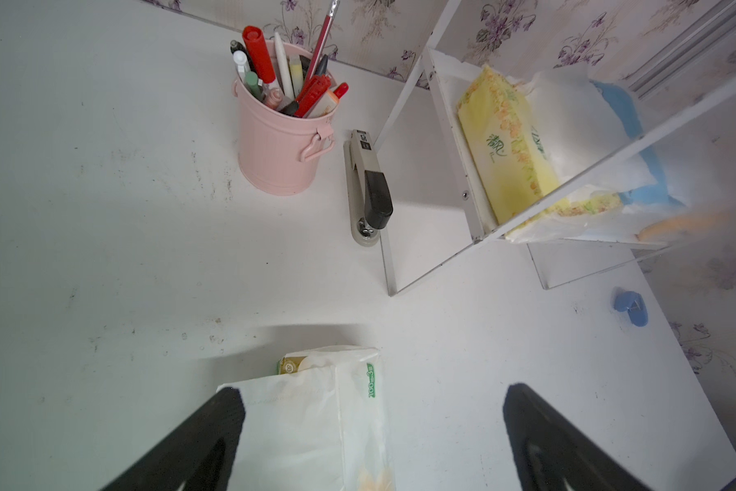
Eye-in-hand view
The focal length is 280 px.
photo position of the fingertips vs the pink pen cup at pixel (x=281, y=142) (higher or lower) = lower
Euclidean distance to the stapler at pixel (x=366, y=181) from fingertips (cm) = 26
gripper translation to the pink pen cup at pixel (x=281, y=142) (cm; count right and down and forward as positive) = [-9, -5, 21]
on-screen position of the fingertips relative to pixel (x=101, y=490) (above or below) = above
